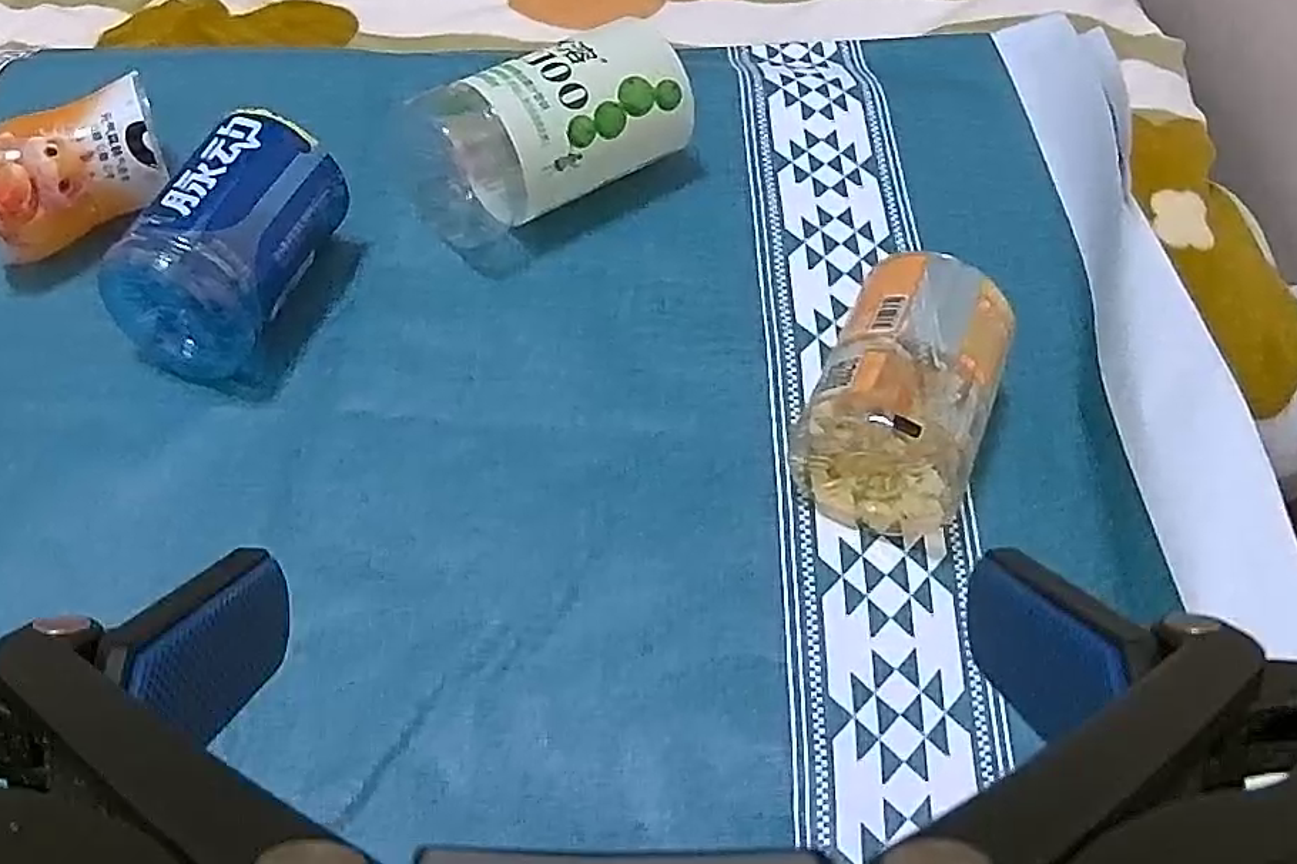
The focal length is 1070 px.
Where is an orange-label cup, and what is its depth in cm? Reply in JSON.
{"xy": [907, 395], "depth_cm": 31.4}
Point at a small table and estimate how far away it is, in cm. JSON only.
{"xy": [1175, 345], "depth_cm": 33.4}
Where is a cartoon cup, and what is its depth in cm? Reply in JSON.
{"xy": [63, 167], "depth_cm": 38.0}
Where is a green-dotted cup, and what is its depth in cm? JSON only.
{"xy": [555, 139], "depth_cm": 39.4}
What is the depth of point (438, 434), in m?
0.368
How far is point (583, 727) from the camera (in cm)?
30.3
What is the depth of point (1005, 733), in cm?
30.2
